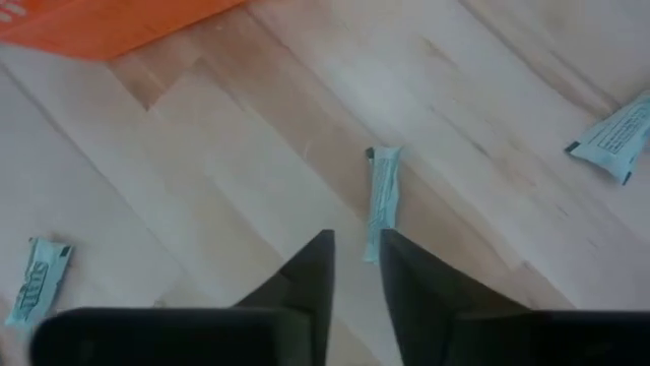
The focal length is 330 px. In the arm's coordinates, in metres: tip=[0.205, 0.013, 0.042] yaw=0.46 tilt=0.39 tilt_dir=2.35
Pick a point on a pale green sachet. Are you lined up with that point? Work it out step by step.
Pale green sachet: at (51, 254)
Spot straight below the gripper: (362, 223)
Offset right in the picture ≈ -0.171 m
Offset up in the picture ≈ -0.018 m
Picture right, in the arm's axes = (cos(yaw), sin(yaw)) = (cos(0.46), sin(0.46)) = (0.896, 0.444)
Picture up, in the arm's axes = (-sin(yaw), cos(yaw)) = (-0.444, 0.896)
Move = offset right × picture right + offset up × picture up = -0.171 × (0.896, 0.444) + (-0.018) × (-0.444, 0.896) = (-0.145, -0.092) m
Target = tip + move = (0.205, 0.013) + (-0.145, -0.092) = (0.060, -0.079) m
Length of the move = √((-0.145)² + (-0.092)²) = 0.172 m
Lined up (within 0.02 m)? 0.172 ≥ 0.02, so no
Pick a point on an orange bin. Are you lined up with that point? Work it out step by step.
Orange bin: at (91, 29)
Spot straight below the gripper: (362, 223)
Offset right in the picture ≈ -0.120 m
Offset up in the picture ≈ 0.089 m
Picture right, in the arm's axes = (cos(yaw), sin(yaw)) = (cos(0.46), sin(0.46)) = (0.896, 0.444)
Picture up, in the arm's axes = (-sin(yaw), cos(yaw)) = (-0.444, 0.896)
Move = offset right × picture right + offset up × picture up = -0.120 × (0.896, 0.444) + 0.089 × (-0.444, 0.896) = (-0.147, 0.026) m
Target = tip + move = (0.205, 0.013) + (-0.147, 0.026) = (0.058, 0.039) m
Length of the move = √((-0.147)² + 0.026²) = 0.149 m
Lined up (within 0.02 m)? 0.149 ≥ 0.02, so no
